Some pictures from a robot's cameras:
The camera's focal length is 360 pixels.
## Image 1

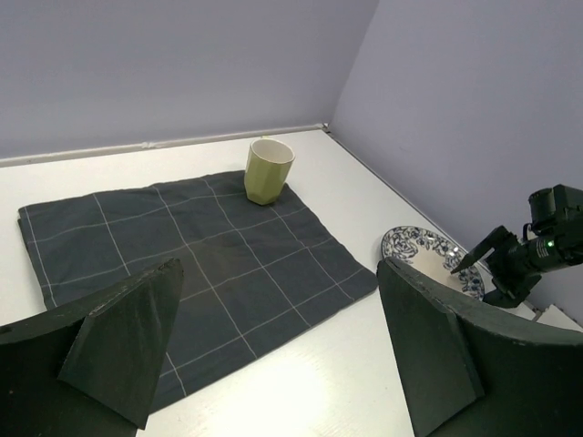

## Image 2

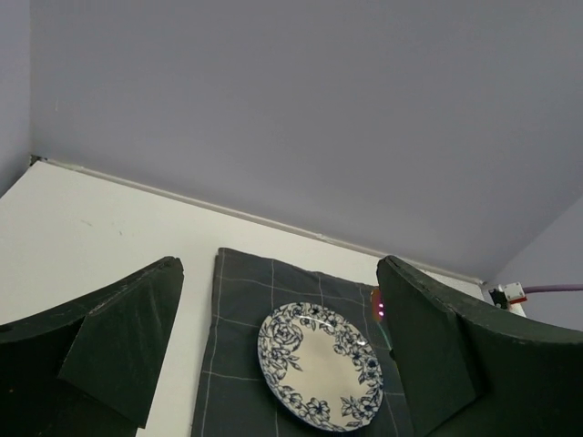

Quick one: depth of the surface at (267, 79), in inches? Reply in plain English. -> I'd say 25.0 inches.
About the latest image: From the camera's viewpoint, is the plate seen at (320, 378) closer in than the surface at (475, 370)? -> no
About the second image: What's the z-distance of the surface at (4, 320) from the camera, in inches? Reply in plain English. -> Estimated at 16.5 inches.
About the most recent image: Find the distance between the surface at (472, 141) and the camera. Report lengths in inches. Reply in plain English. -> 29.4 inches.
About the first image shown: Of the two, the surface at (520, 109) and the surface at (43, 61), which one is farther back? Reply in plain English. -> the surface at (520, 109)
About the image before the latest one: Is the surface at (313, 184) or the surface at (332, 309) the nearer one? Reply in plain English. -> The surface at (332, 309) is nearer the lens.
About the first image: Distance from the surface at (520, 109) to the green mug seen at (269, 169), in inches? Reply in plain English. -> Straight line: 20.0 inches.
